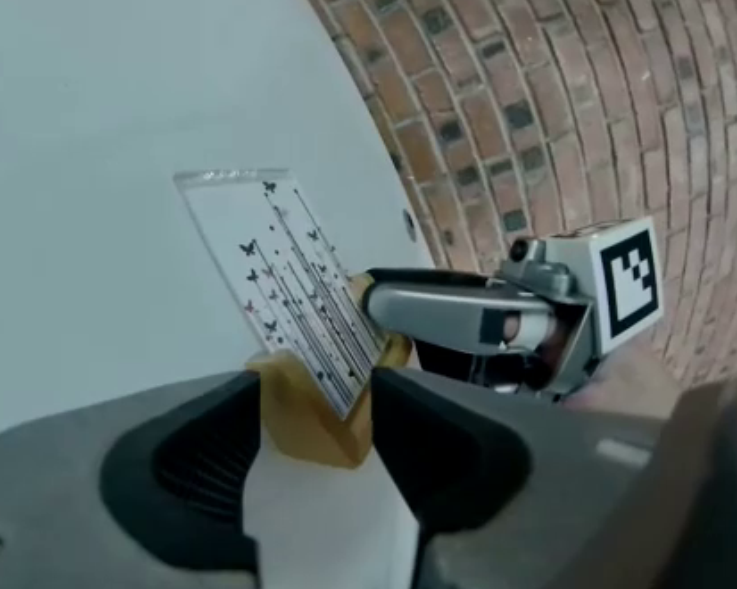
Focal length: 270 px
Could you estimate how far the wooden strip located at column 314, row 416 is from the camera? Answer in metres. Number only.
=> 0.109
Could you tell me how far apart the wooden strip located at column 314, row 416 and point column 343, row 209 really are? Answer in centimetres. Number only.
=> 18.6
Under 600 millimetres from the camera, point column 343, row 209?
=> yes
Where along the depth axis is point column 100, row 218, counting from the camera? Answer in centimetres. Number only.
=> 6.5
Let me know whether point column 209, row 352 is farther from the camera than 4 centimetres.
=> yes
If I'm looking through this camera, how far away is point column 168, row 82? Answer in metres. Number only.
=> 0.088
